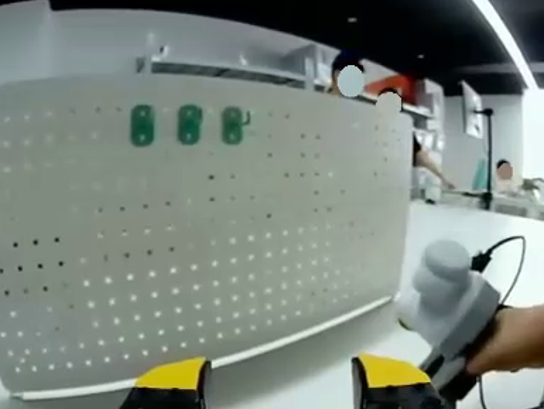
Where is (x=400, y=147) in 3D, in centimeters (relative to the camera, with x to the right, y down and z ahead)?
(23.6, -10.6, 51.3)

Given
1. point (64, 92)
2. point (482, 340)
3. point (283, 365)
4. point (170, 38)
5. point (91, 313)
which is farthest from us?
point (170, 38)

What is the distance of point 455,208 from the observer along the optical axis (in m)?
1.708

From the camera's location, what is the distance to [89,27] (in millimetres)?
2070

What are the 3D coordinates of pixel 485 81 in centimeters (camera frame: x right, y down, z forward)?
(375.6, -224.1, 401.4)

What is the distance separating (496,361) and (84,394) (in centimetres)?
44.2

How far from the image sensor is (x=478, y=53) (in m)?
3.300

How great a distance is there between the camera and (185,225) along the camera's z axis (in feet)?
1.080

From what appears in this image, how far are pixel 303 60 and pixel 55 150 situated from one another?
116.99 inches

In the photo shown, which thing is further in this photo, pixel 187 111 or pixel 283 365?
pixel 283 365

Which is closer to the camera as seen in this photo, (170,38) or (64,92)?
(64,92)

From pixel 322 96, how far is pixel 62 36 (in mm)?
2879

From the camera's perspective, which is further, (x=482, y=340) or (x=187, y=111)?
(x=187, y=111)

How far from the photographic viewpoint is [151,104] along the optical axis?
289mm

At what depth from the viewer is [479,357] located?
15.6 centimetres

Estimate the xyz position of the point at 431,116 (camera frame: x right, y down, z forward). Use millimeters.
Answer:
(2551, -1436, 4202)

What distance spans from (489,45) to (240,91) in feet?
15.353

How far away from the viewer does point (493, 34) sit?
2730 mm

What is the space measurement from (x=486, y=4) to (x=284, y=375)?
3.219 metres

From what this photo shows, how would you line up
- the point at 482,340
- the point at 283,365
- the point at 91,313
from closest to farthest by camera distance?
the point at 482,340 < the point at 91,313 < the point at 283,365

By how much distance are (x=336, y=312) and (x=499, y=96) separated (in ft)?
18.879

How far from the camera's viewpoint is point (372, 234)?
50.0 centimetres

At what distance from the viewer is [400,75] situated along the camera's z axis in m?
4.143
